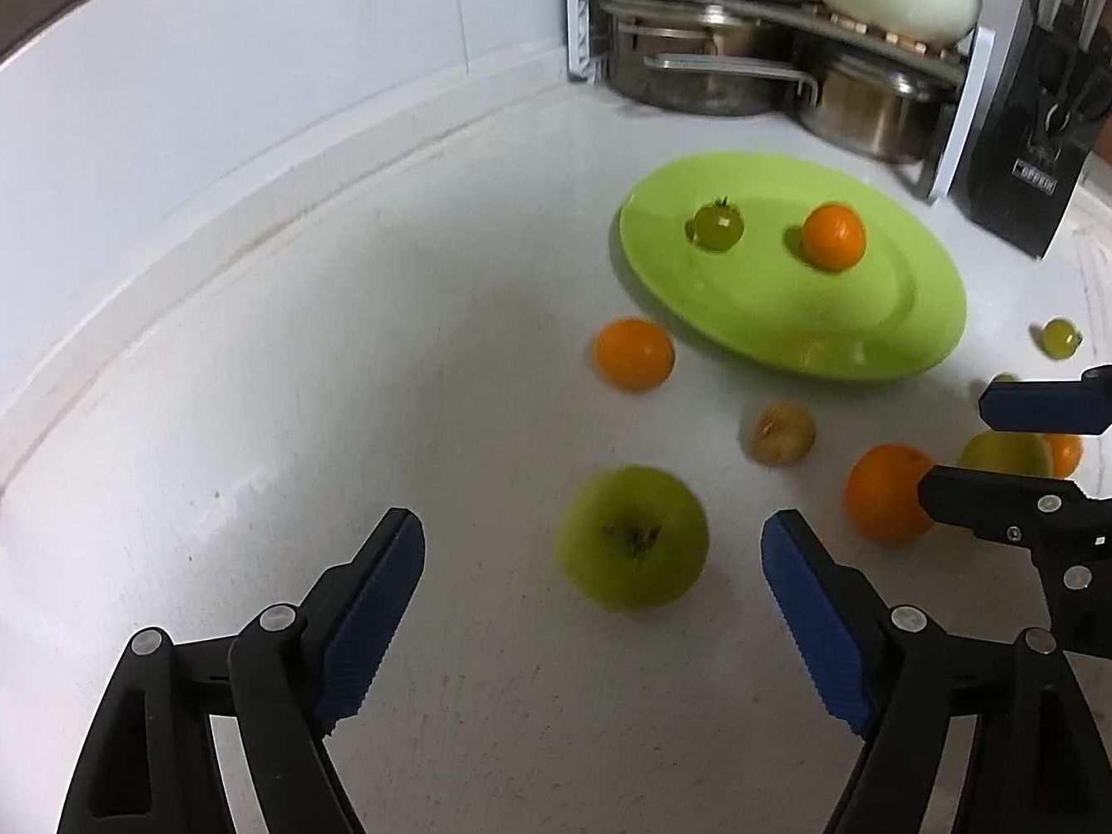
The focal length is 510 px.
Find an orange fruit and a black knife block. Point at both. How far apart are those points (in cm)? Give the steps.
Orange fruit: at (632, 353), depth ≈ 21.9 cm
Black knife block: at (1003, 199), depth ≈ 30.9 cm
Gap in the image plane ≈ 35.9 cm
Depth gap = 30.9 - 21.9 = 9.0 cm
Straight-line distance = sqrt(gap in the image plane^2 + depth gap^2) = sqrt(35.9^2 + 9.0^2) = 37.0 cm
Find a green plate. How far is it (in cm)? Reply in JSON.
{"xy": [882, 320], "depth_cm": 25.6}
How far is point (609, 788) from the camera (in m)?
0.131
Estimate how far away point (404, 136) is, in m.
0.391
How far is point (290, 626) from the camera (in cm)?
6.7
